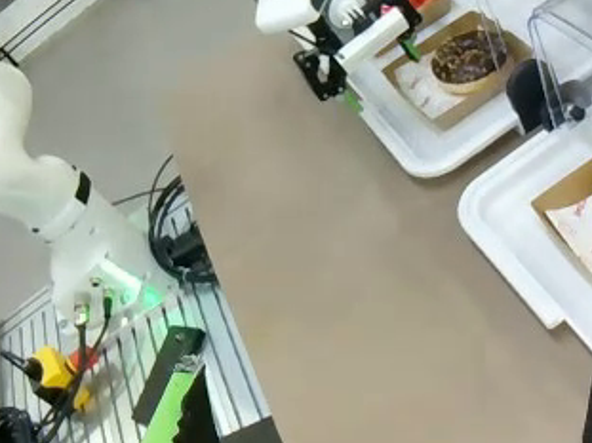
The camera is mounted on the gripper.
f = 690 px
Q1. Assess if the point at 214,63 is at a larger distance from the camera than the point at 433,333. True or false?
A1. True

Q2. How far away does the point at 474,118 sit from the point where this was shot? Answer in a sentence.
A2. I'd estimate 73.9 cm.

Q3. In this photo, does the point at 244,272 lie less than 200 cm from the point the shot was taken from? True or false?
A3. True

Q4. What's the 3D distance the point at 474,118 to the point at 236,69? Tell me briefly.
A4. Estimated: 44.1 cm.

Q5. How much more distant from the viewpoint is the point at 362,208 than the point at 299,440? Answer in a sentence.
A5. It's 13.3 cm deeper.

Q6. please estimate depth for the point at 236,69
Tell me briefly.
A6. About 105.0 cm from the camera.

Q7. What is the Euclidean distance between the point at 362,208 and the point at 299,440? Tell me briefly.
A7. Best guess: 26.2 cm.

